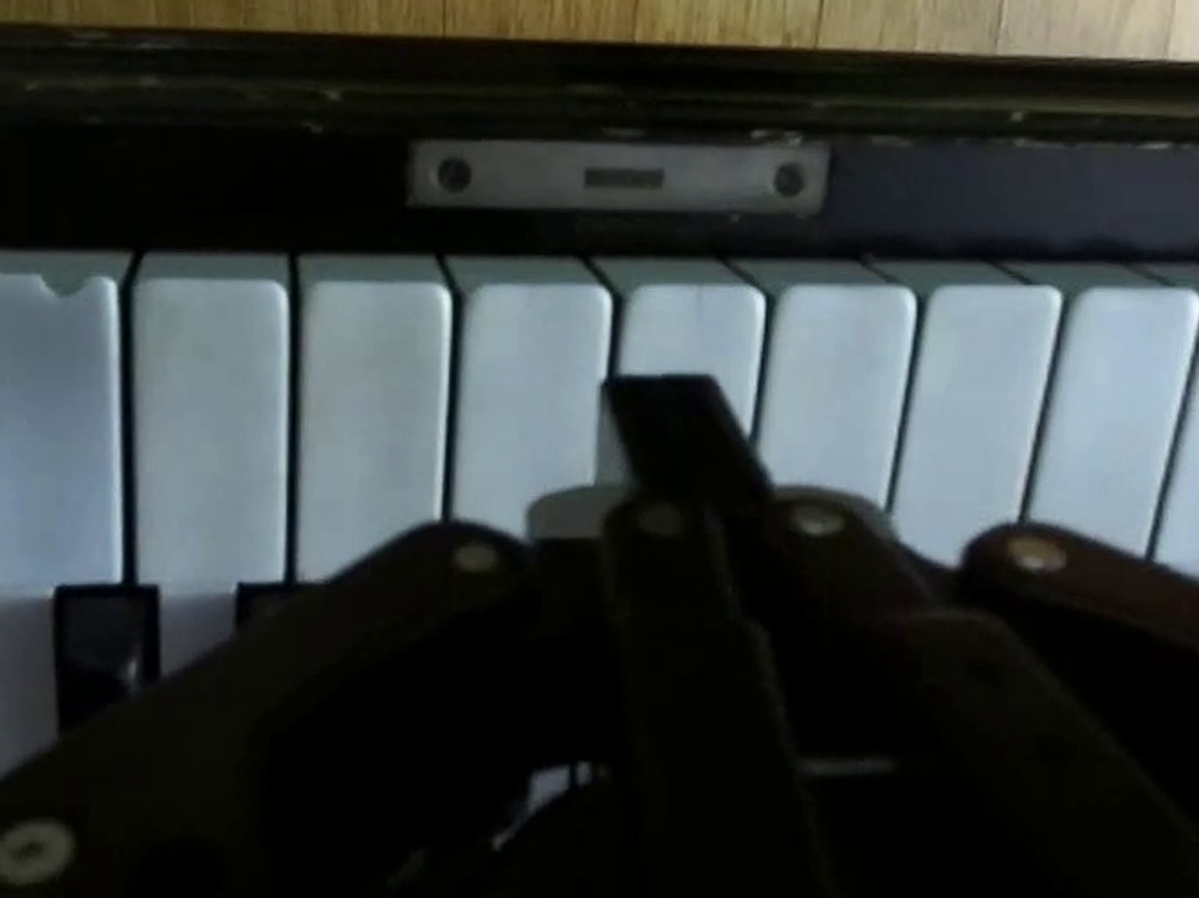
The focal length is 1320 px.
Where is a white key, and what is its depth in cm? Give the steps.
Location: (206, 298)
Endpoints: (134, 463), (287, 463)
Apparent span = 287 − 134 = 153 px
Actual span ≈ 2.2 cm
Distance = focal length × actual span / apparent span = 1320 × 2.2 / 153 = 19.0 cm
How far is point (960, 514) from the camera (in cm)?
21.3
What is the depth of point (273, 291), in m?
0.188
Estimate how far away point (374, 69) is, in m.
0.229
